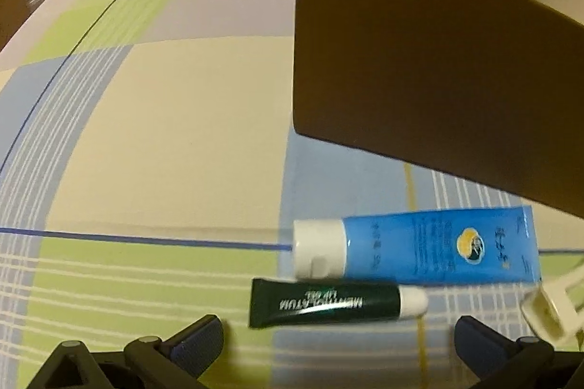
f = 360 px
<question>how long is the green Mentholatum tube at pixel column 333, row 307
[A] 1.7 inches
[B] 3.3 inches</question>
<answer>[B]</answer>
<question>As seen in the photo, which lies farther from the camera: the green Mentholatum tube at pixel column 333, row 307 or the desk at pixel column 151, row 127?
[A] the desk
[B] the green Mentholatum tube</question>
<answer>[A]</answer>
<question>Quick check: width of the green Mentholatum tube at pixel column 333, row 307, in inches?</question>
<answer>0.8 inches</answer>
<question>If you measured straight from the desk at pixel column 151, row 127 to the green Mentholatum tube at pixel column 333, row 307 with a ruler, what would you get?
[A] 2.9 inches
[B] 6.2 inches
[C] 1.4 inches
[D] 13.2 inches</question>
<answer>[B]</answer>
